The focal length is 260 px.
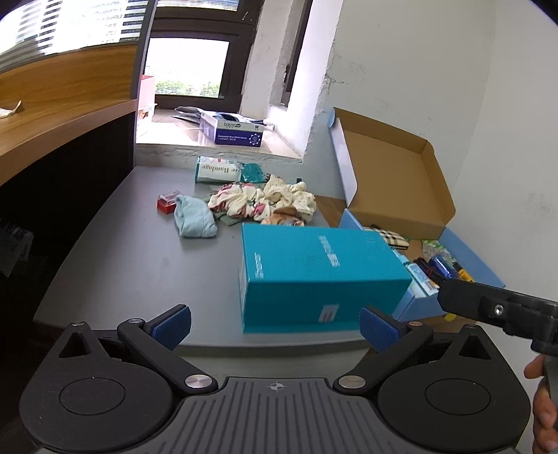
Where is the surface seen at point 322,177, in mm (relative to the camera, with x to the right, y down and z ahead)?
(119, -176, 664)

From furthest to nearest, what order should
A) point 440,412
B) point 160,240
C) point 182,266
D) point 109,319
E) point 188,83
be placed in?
point 188,83, point 160,240, point 182,266, point 109,319, point 440,412

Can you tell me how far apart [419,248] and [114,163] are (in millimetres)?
674

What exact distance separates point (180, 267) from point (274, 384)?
0.263 metres

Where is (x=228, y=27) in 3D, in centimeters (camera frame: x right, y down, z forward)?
(-25.4, -114.8, 101.2)

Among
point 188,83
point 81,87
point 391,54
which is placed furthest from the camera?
point 188,83

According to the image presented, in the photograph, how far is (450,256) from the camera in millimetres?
538

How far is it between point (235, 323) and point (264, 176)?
39.5 centimetres

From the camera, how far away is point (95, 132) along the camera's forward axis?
0.309 metres

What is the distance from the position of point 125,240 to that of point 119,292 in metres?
0.098

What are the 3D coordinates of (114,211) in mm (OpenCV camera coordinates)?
(-263, -55, 364)

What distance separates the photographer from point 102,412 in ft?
0.137

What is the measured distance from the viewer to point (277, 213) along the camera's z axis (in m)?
0.367

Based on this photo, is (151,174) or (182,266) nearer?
(182,266)

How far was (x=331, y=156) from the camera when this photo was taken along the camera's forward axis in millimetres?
635

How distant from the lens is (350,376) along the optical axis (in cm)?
6.2

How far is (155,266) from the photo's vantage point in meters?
0.289

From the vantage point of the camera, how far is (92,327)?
196 mm

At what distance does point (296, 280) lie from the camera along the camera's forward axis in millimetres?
209

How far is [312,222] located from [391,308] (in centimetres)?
23.5

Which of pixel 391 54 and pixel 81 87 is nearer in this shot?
pixel 81 87

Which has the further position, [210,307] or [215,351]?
[210,307]

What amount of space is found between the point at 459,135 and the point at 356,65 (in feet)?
1.416
